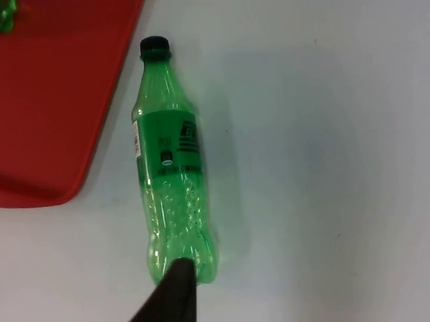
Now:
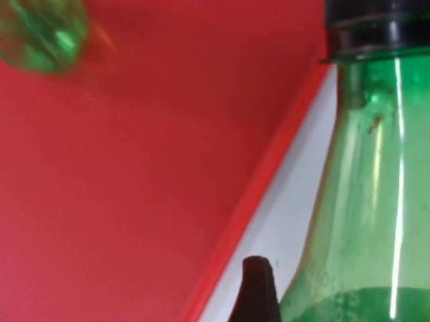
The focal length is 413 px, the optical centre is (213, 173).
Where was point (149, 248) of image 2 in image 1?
[71, 110]
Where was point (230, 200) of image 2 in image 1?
[109, 72]
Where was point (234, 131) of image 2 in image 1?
[103, 34]
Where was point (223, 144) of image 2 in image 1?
[99, 43]
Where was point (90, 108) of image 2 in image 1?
[25, 44]
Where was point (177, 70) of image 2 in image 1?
[66, 11]
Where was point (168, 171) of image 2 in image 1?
[72, 66]
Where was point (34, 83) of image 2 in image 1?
out of view
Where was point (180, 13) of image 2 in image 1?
out of view
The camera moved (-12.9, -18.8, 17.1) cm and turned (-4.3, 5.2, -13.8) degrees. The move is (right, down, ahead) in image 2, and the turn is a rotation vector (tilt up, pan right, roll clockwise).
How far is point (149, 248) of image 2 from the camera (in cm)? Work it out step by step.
Same point in image 1: (71, 110)
Lens distortion: small
Without the rotation = (71, 110) rotated by (4.3, -5.2, 13.8) degrees = (49, 37)
Disparity in y = 37 - 248 = -211 px
Pixels from centre = 37 - 173 = -136 px
Depth = (focal length * move down - pixels from centre * move ahead) / disparity = (413 * (-18.8) - (-136) * 17.1) / (-211) = (-7764.4 - (-2325.6)) / (-211) = -5438.8 / (-211) = 25.8 cm
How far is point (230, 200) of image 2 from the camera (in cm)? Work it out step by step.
Same point in image 1: (109, 72)
Lens distortion: small
Without the rotation = (109, 72) rotated by (4.3, -5.2, 13.8) degrees = (98, 8)
Disparity in y = 8 - 200 = -192 px
Pixels from centre = 8 - 173 = -165 px
Depth = (focal length * move down - pixels from centre * move ahead) / disparity = (413 * (-18.8) - (-165) * 17.1) / (-192) = (-7764.4 - (-2821.5)) / (-192) = -4942.9 / (-192) = 25.7 cm
